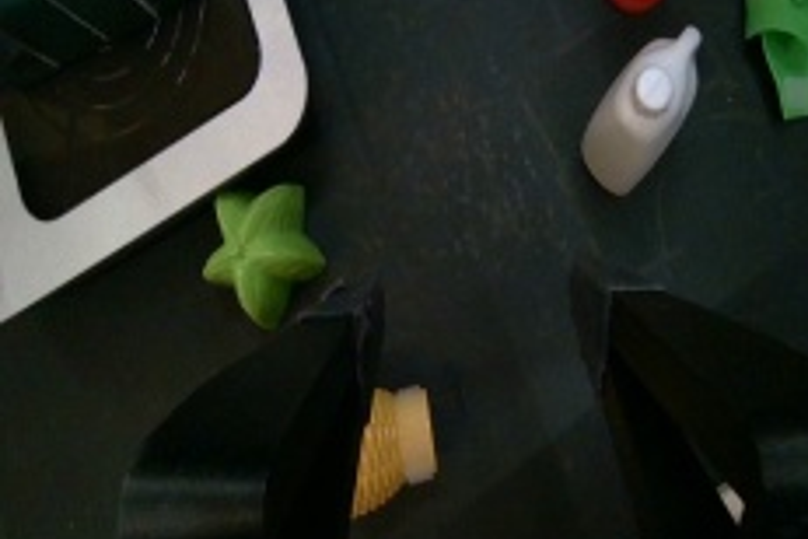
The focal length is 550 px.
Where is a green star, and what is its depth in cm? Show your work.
Location: (257, 253)
Endpoints: (211, 257), (323, 257)
Size in the image = 323 - 211 = 112 px
Actual size ~ 4.4 cm
Distance from the camera = focal length * actual size / size in the image = 550 * 4.4 / 112 = 21.6 cm
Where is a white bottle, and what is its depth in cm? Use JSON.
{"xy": [641, 113], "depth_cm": 17.5}
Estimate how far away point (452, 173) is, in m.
0.244
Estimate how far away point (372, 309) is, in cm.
13.5
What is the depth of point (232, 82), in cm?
23.0
